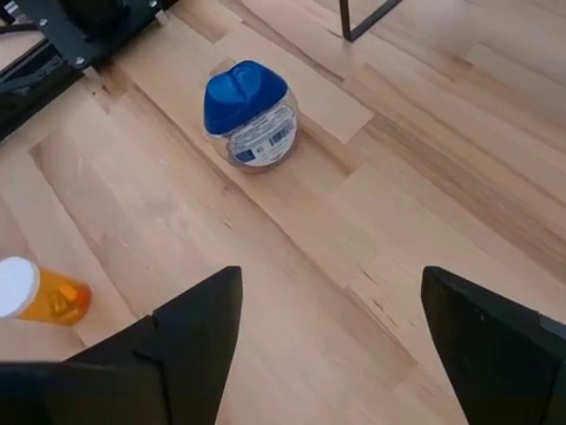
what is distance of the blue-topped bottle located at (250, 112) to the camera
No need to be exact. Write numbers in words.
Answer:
Twenty-eight centimetres.
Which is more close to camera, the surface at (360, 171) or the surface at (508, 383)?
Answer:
The surface at (508, 383).
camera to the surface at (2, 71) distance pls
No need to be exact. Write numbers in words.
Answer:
Forty-seven centimetres.
